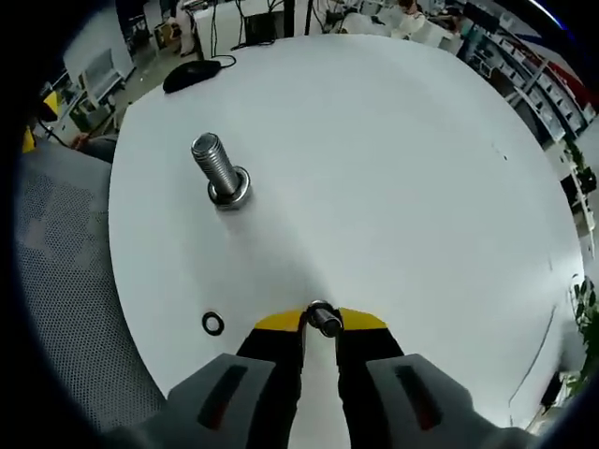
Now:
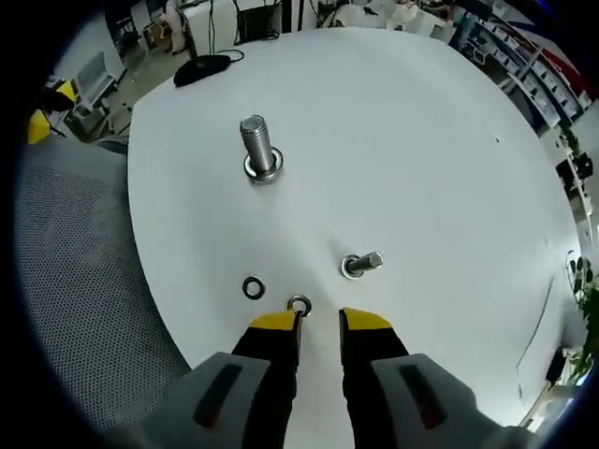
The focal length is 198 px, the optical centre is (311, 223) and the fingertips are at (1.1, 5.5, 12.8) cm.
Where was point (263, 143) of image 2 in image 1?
[221, 164]
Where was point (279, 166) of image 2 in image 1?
[246, 188]
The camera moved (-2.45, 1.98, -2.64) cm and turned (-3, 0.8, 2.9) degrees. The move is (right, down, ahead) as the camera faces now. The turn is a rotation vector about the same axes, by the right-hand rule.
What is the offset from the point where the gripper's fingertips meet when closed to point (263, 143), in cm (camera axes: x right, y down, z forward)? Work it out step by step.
Match in image 1: (221, 164)
Lens distortion: too large to triangulate
Estimated depth ≈ 13.5 cm
Right of the camera ≈ -3.6 cm
Down from the camera ≈ -5.9 cm
Offset = (right, down, depth) - fingertips = (-3.6, -5.9, 13.5) - (1.1, 5.5, 12.8) = (-4.7, -11.4, 0.7) cm
If I closed now, would that point be between the fingertips? no
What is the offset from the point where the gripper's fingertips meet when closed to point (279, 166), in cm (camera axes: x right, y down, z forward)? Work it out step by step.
Match in image 1: (246, 188)
Lens distortion: small
Without the rotation = (246, 188) rotated by (3, -0.8, -2.9) degrees = (240, 180)
Shift in x = 240 - 279 = -39 px
Pixels from centre = 240 - 311 = -71 px
Depth = (focal length · move right - pixels from centre · move ahead) / shift = (198 · (-2.45) - (-71) · (-2.64)) / (-39) = (-485.1 - 187.44) / (-39) = -672.54 / (-39) = 17.2 cm
Right of the camera ≈ -2.9 cm
Down from the camera ≈ -5.1 cm
Offset = (right, down, depth) - fingertips = (-2.9, -5.1, 17.2) - (1.1, 5.5, 12.8) = (-4.0, -10.6, 4.4) cm
If I closed now, would that point be between the fingertips? no
